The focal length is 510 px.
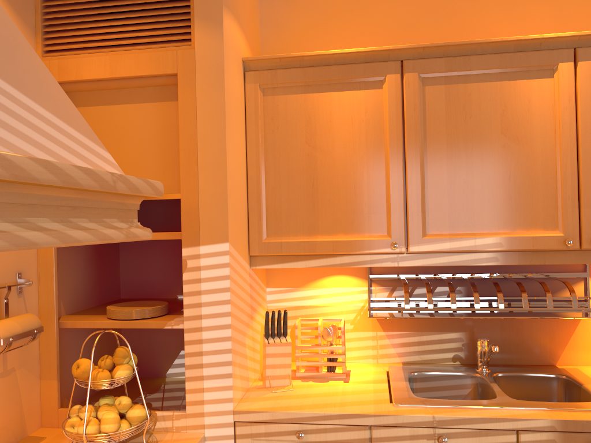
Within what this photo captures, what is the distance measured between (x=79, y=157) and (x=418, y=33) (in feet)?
5.58

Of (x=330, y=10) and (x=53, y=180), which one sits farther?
(x=330, y=10)

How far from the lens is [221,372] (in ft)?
5.62

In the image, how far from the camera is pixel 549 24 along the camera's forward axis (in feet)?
6.98

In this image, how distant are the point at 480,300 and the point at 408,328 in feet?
1.06

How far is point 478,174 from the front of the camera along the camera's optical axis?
1.86 meters

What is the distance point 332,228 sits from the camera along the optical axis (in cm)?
194

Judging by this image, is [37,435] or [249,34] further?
[249,34]

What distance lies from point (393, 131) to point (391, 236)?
1.27 ft

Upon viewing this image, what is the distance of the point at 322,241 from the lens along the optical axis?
1932 millimetres

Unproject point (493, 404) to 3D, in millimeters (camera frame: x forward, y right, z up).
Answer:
(1670, 647, -596)

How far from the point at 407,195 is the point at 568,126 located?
605 millimetres

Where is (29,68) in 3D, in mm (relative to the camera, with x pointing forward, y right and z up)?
(959, -498, 286)

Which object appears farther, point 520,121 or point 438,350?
point 438,350

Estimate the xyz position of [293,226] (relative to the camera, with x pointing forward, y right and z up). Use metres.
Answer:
(1.96, -0.01, -0.02)

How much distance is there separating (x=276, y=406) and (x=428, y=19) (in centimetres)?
169

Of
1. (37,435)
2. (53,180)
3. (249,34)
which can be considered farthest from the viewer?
(249,34)

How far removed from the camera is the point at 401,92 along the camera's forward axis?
1.92 m

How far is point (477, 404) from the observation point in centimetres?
167

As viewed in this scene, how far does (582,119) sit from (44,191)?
175 centimetres

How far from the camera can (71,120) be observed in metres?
1.01

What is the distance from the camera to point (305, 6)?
2278 mm

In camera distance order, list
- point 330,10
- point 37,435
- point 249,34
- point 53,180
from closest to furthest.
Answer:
point 53,180 → point 37,435 → point 249,34 → point 330,10
